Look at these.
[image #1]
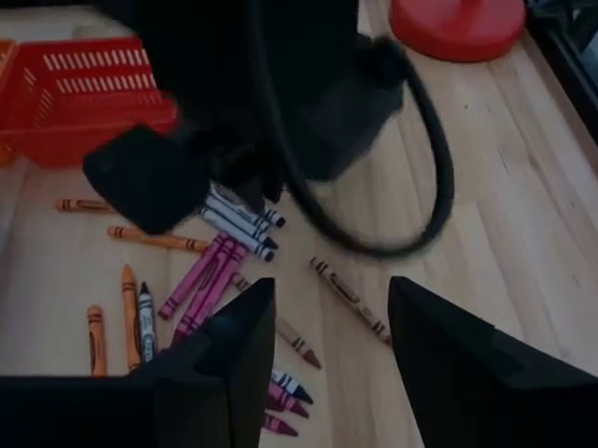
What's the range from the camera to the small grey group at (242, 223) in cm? The depth is 32.7 cm.
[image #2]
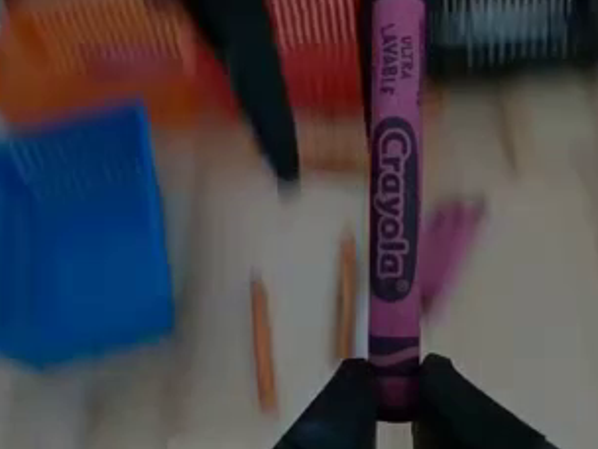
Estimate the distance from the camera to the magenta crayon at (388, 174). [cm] Its depth is about 10.1 cm.
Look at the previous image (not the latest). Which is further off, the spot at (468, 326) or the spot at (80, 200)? Farther: the spot at (80, 200)
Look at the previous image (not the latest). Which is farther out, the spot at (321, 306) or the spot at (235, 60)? The spot at (321, 306) is deeper.
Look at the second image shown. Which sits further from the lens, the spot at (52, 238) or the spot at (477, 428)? The spot at (52, 238) is farther.
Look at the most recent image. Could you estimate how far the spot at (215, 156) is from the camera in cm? Close to 45.6 cm.
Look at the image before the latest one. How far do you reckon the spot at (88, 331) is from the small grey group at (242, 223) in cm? I'd say 13.6 cm.
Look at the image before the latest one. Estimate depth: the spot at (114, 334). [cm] Roughly 28.6 cm.
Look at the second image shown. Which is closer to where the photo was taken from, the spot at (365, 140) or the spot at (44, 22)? The spot at (365, 140) sits closer.
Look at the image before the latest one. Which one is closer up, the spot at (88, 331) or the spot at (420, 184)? The spot at (88, 331) is nearer the lens.
